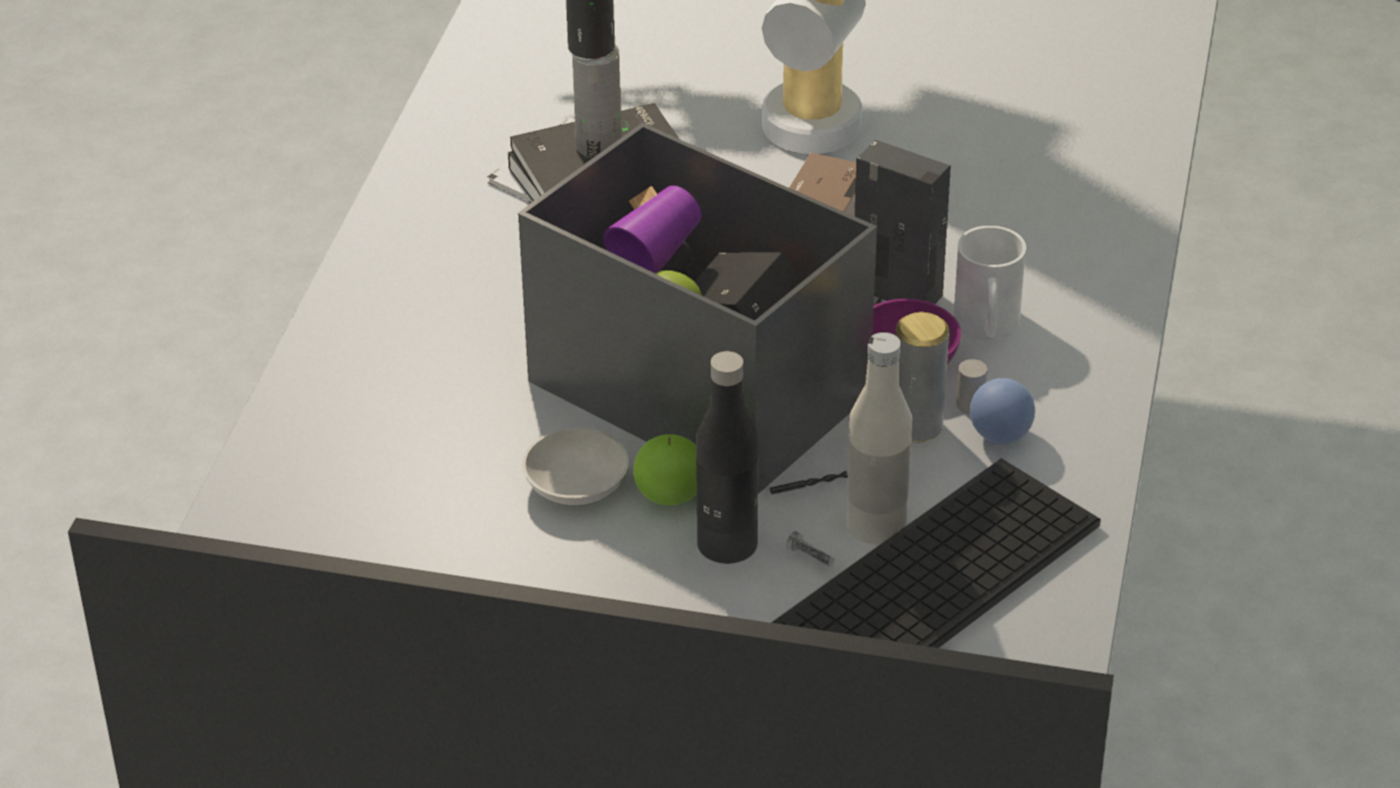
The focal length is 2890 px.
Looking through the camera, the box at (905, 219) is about 3.06 m away.
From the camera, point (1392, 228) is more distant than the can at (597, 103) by 1.48 m.
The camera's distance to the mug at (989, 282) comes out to 3.03 m.
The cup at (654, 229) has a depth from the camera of 2.89 m.
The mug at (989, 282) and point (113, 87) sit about 2.44 m from each other.
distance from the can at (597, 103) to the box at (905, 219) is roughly 0.39 m
